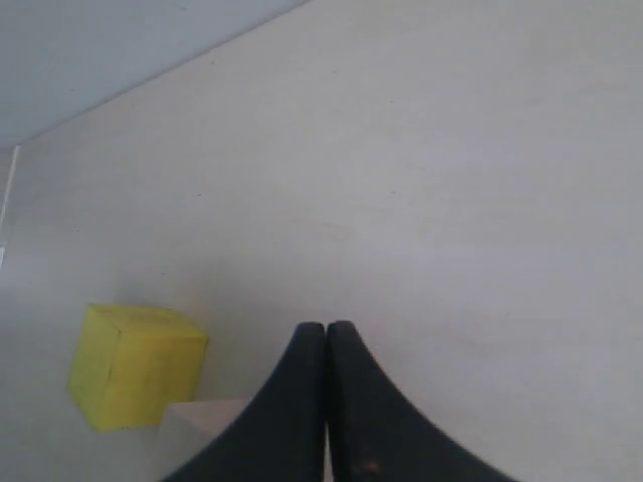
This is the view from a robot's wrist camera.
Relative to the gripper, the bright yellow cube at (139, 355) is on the left.
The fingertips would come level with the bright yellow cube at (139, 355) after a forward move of 0.157 metres.
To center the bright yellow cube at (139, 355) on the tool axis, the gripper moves 0.110 metres left and 0.109 metres down.
